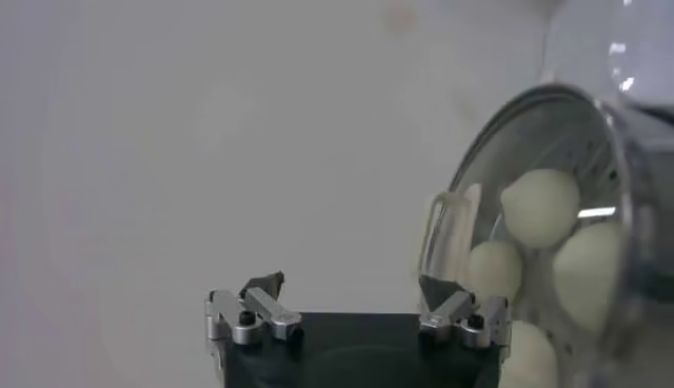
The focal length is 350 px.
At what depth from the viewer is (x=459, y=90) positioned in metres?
0.672

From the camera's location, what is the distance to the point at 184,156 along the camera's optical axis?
0.597 metres

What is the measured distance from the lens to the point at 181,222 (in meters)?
0.572

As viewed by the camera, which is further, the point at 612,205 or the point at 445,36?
the point at 445,36

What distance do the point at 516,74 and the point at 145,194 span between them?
73.2 centimetres

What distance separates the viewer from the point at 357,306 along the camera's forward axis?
583 millimetres

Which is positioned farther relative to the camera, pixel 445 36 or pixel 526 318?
pixel 445 36

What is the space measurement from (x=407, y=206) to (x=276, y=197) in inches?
9.16

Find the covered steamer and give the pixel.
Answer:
(620, 158)

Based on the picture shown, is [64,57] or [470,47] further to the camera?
[470,47]

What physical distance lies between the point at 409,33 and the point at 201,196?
50.5 cm

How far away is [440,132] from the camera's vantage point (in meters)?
0.648

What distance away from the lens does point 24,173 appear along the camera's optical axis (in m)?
0.551

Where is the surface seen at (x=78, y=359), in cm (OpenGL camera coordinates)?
(-38.5, -24.1, -50.7)

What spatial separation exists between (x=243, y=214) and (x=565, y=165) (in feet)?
1.525

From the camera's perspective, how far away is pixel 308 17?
67.5 centimetres

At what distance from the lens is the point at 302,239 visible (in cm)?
59.6

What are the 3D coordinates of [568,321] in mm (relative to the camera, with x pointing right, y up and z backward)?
(192, -105, -287)
